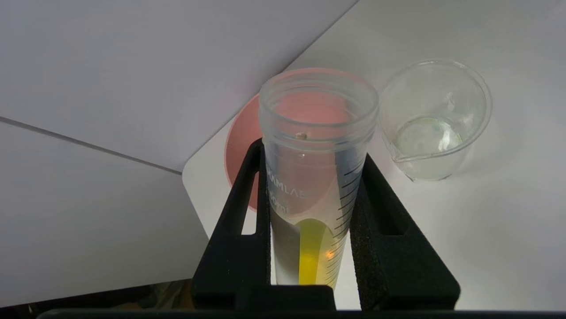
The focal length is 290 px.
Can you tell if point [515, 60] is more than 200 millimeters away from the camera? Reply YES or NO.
YES
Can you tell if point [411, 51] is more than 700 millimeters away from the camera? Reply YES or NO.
NO
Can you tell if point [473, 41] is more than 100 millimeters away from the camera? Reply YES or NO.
YES
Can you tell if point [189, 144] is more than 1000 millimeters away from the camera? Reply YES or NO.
NO
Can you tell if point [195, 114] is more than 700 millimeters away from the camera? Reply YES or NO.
NO
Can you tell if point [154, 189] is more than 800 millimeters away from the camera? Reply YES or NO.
NO
